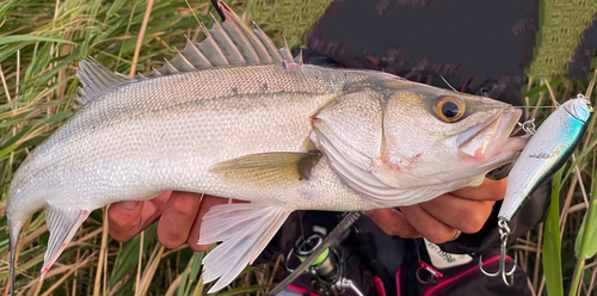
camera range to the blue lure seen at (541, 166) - 17.5 inches
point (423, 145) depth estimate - 19.7 inches
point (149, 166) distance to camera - 21.6 inches
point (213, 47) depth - 22.5 inches
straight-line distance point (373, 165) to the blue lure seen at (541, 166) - 4.8 inches
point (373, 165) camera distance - 20.2 inches
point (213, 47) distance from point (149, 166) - 4.4 inches
